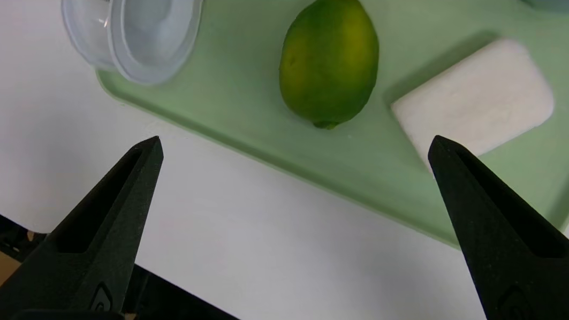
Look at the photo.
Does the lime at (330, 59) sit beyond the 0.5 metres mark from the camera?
No
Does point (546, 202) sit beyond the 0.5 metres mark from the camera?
No
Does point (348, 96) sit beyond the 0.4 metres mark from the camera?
No
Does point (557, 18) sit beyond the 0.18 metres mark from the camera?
Yes
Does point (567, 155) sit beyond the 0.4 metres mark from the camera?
No
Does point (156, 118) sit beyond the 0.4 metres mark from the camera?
No
